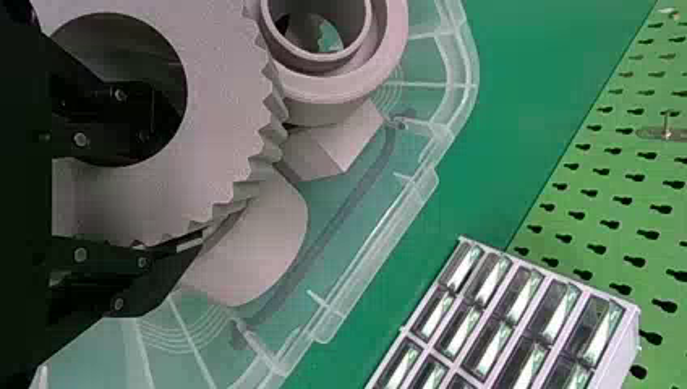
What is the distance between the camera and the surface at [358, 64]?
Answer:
The surface at [358, 64] sits 0.185 metres from the camera.
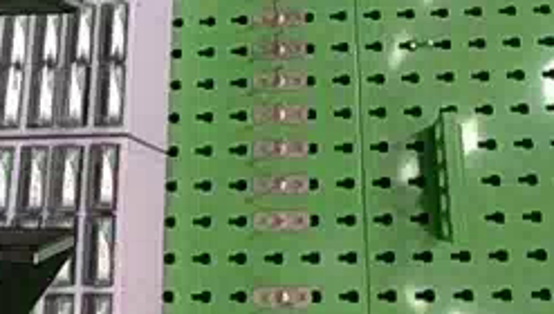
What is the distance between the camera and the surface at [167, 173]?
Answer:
The surface at [167, 173] sits 0.698 metres from the camera.
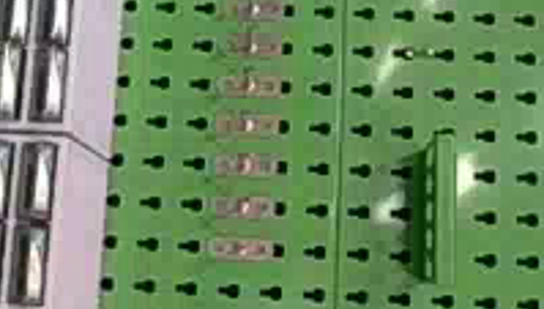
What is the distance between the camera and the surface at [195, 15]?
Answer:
The surface at [195, 15] sits 0.751 metres from the camera.
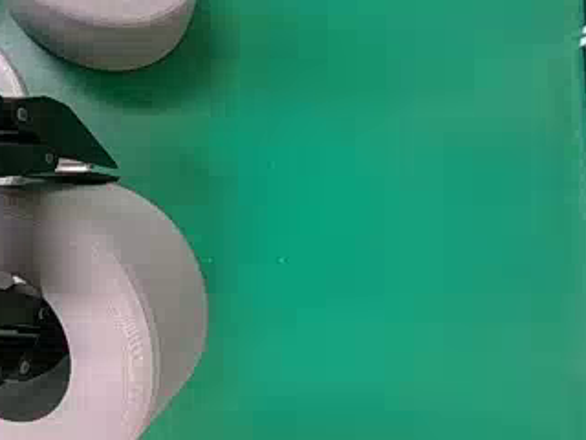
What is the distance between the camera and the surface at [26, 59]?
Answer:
The surface at [26, 59] sits 0.198 metres from the camera.
